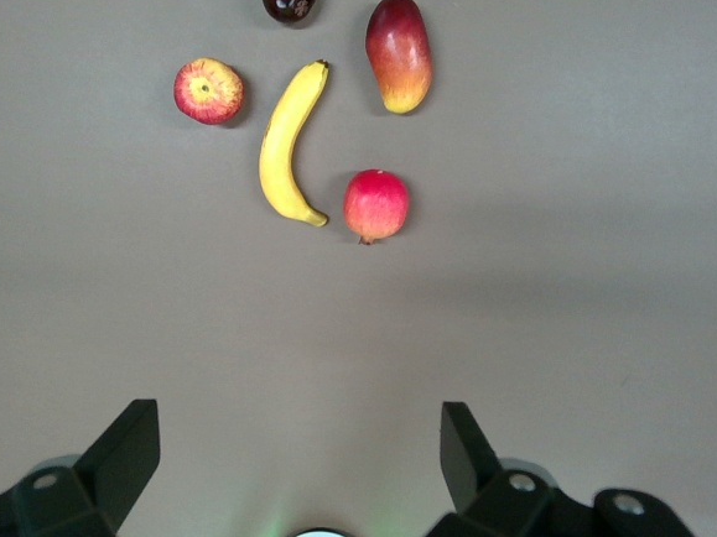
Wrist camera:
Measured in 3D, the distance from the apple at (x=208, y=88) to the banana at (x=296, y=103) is 10 centimeters.
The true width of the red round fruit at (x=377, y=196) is 7 centimeters.
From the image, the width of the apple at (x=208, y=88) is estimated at 7 centimeters.
